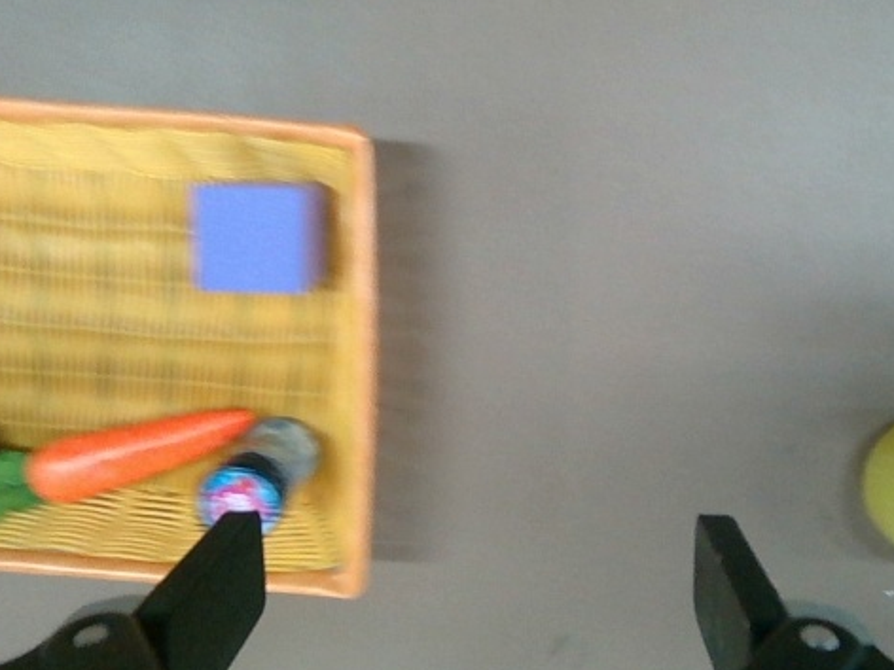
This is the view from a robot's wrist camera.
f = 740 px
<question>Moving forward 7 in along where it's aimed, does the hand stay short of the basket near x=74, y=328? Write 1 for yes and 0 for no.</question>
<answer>1</answer>
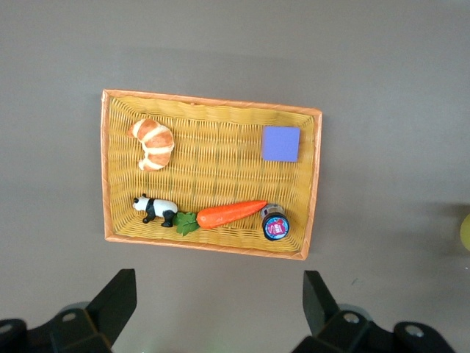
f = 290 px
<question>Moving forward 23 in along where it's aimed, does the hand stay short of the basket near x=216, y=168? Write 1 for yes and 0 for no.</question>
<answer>0</answer>
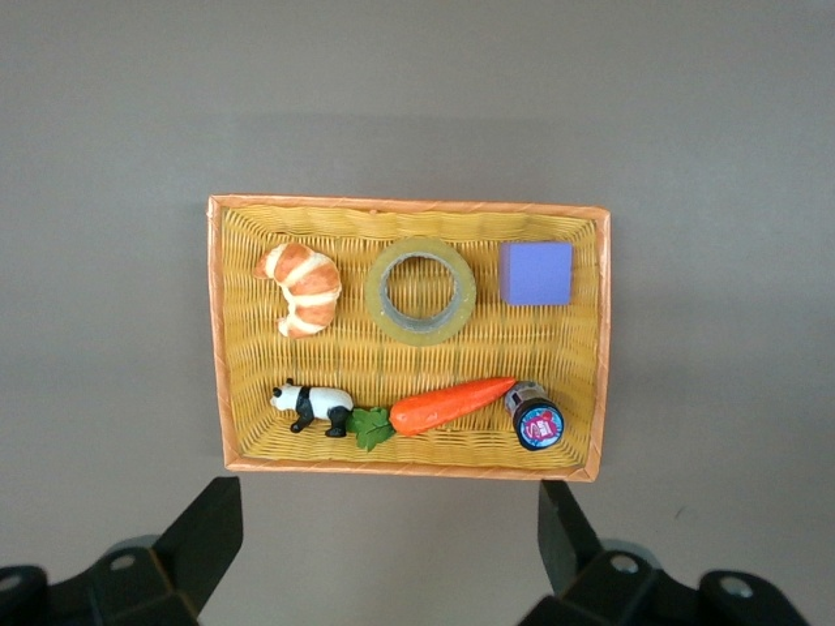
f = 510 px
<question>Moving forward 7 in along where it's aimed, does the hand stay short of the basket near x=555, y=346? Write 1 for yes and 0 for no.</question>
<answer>1</answer>
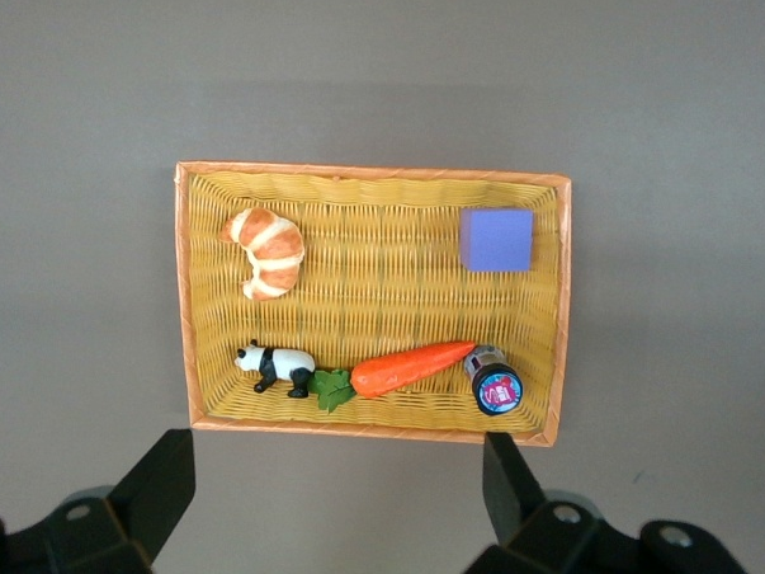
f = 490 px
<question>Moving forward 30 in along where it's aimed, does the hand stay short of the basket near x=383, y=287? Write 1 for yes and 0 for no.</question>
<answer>0</answer>
